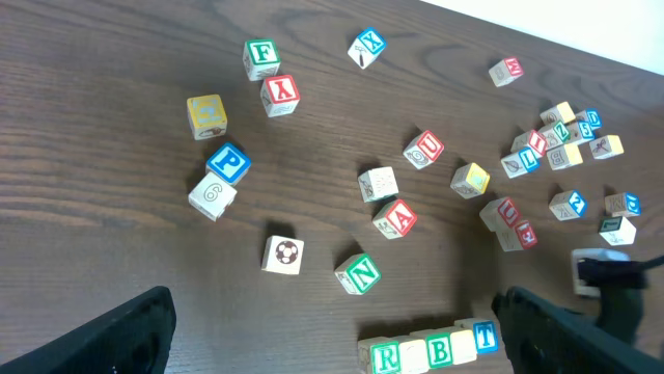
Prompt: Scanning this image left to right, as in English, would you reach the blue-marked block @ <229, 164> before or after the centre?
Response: before

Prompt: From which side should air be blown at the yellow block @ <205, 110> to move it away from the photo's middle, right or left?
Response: right

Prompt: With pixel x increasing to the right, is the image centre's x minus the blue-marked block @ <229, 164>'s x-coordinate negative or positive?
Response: positive

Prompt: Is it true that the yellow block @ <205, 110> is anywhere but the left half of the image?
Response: no

